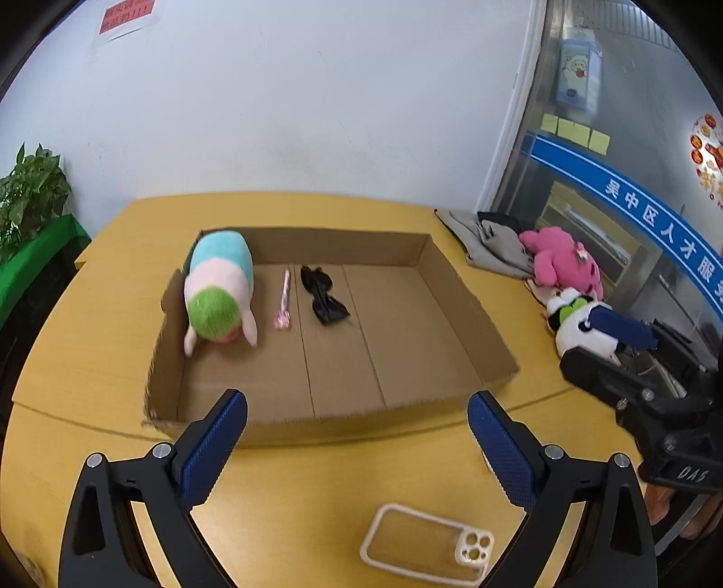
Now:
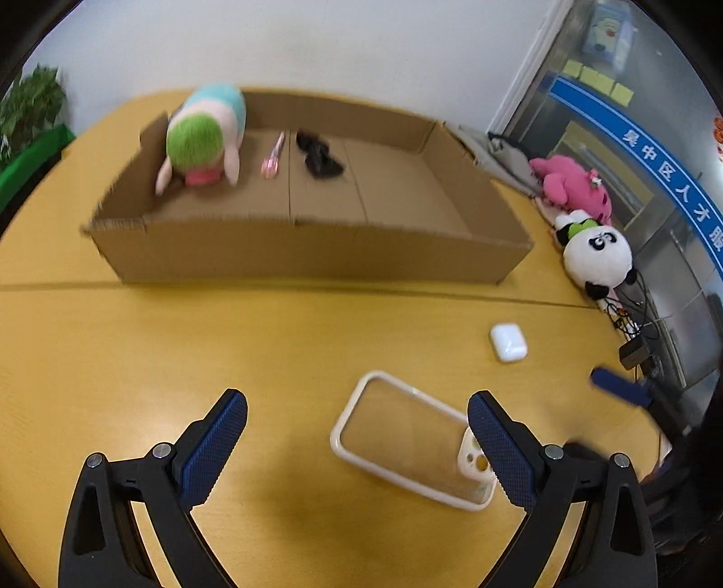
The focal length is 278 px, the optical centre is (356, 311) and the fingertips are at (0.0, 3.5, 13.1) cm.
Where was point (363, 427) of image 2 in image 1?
[384, 542]
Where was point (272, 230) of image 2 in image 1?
[299, 424]
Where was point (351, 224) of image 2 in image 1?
[363, 413]
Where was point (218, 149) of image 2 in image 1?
[235, 321]
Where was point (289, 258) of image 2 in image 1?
[313, 430]
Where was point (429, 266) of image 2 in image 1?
[429, 413]
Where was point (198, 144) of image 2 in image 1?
[219, 324]
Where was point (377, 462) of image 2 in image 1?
[396, 565]
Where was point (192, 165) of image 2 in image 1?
[216, 339]
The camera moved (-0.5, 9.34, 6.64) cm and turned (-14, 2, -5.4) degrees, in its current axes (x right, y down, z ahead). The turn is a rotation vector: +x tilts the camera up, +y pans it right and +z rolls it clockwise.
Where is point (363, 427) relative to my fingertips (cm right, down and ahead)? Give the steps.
Same point in image 1: (384, 542)
Lens distortion: too large to triangulate
Depth ≈ 19.4 cm
Right of the camera ≈ 0.5 cm
Down from the camera ≈ 8.6 cm
Offset = (right, down, depth) - fingertips = (0.5, 8.6, 19.4) - (0.0, 3.5, 13.1) = (0.5, 5.1, 6.3) cm
Between the fingers? no
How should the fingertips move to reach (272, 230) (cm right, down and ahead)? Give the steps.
Same point in image 1: (299, 424)
Lens distortion: too large to triangulate
Depth ≈ 18.0 cm
Right of the camera ≈ -5.8 cm
Down from the camera ≈ -5.6 cm
Offset = (right, down, depth) - fingertips = (-5.8, -5.6, 18.0) - (0.0, 3.5, 13.1) = (-5.8, -9.1, 4.9) cm
Between the fingers? no
